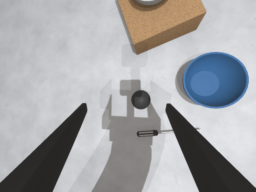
The camera sees the bowl @ x=215, y=80 at a depth of 21.8 cm.
Going straight from the box @ x=160, y=21 to the bowl @ x=215, y=80 covers 15.4 cm.
From the viewpoint of this photo, the ball @ x=141, y=99 is 21.3 cm away.
From the lens, the box @ x=160, y=21 is about 20.4 cm away.
Of the two, the screwdriver @ x=153, y=132 and the point at x=97, y=66, the one nearest the camera is the screwdriver @ x=153, y=132.
The point at x=77, y=150 is at a depth of 28.2 cm.
The camera is separated from the point at x=35, y=7 by 34.2 cm.
